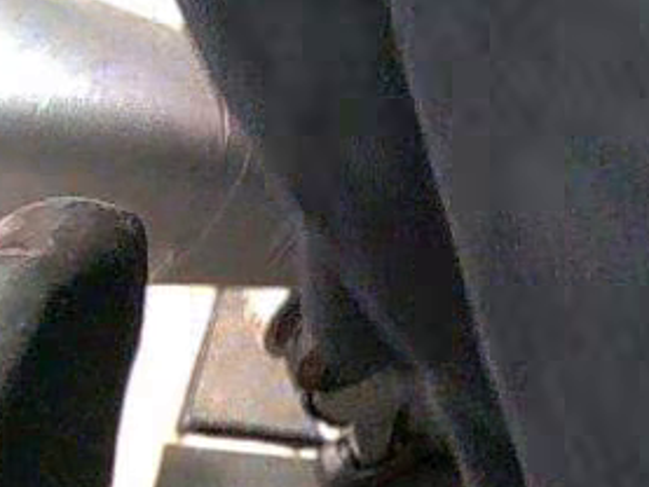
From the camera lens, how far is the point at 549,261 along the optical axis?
0.344ft

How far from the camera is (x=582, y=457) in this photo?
10.3 centimetres

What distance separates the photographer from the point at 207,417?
877 millimetres

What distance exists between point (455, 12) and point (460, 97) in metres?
0.010

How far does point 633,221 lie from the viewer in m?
0.099

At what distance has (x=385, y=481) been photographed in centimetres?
80.7

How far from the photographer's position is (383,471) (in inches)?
31.39

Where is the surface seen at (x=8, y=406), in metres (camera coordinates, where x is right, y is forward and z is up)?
(-0.021, 0.067, -0.011)

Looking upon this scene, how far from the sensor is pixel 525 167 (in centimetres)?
10.3

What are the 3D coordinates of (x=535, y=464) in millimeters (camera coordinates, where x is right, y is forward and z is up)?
(24, 105, -25)

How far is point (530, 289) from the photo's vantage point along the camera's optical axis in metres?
0.106

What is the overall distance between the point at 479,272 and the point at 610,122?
0.075 ft

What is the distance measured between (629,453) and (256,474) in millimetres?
784

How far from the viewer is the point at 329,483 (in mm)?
824

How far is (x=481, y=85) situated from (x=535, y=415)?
0.038 metres

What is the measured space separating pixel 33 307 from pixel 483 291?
0.174 feet

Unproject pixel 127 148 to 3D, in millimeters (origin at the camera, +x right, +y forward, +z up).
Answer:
(-52, 259, 25)
